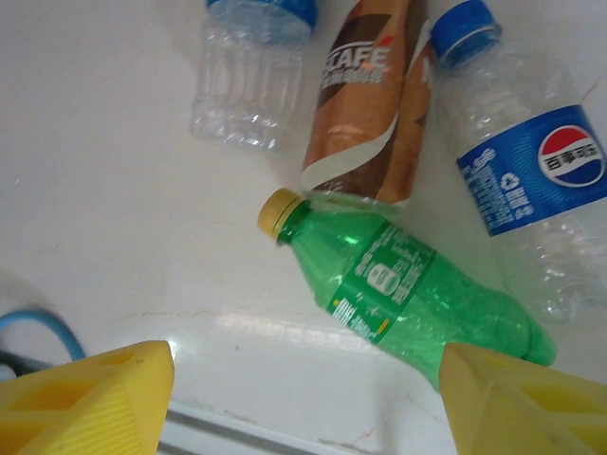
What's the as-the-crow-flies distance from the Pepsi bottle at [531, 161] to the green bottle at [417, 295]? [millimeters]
about 76 millimeters
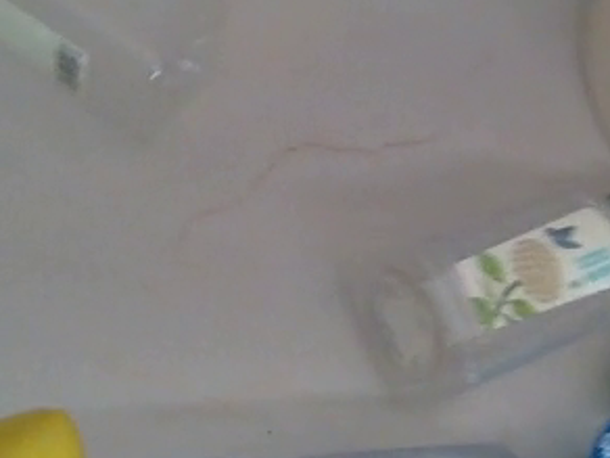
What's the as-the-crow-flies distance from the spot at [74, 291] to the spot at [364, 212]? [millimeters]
about 123 millimeters
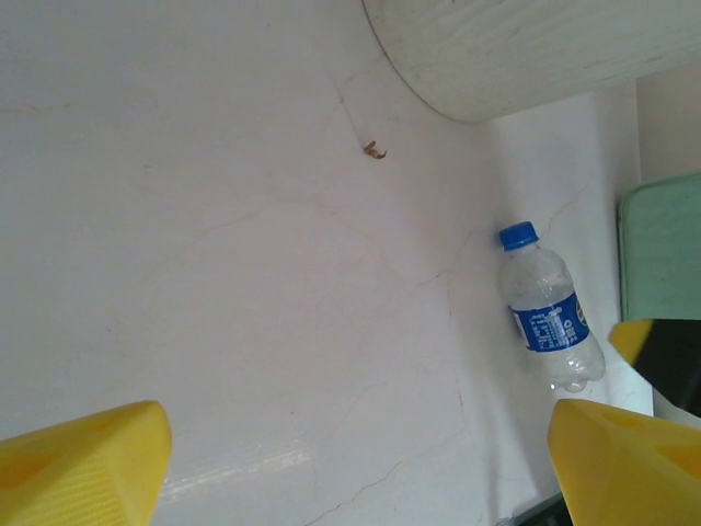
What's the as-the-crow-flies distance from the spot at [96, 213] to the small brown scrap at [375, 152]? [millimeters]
about 187 millimeters
